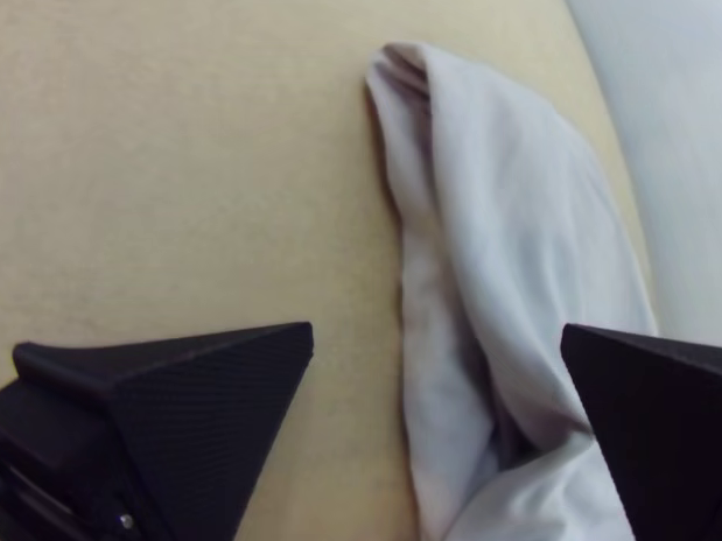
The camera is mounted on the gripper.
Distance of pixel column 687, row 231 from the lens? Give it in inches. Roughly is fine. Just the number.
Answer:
13
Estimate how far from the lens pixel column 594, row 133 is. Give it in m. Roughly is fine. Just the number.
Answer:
0.35
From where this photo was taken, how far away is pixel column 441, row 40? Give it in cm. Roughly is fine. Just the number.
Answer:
23
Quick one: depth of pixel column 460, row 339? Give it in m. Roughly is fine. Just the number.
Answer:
0.14
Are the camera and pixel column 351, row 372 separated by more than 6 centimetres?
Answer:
Yep.
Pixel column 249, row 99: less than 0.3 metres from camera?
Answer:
Yep.
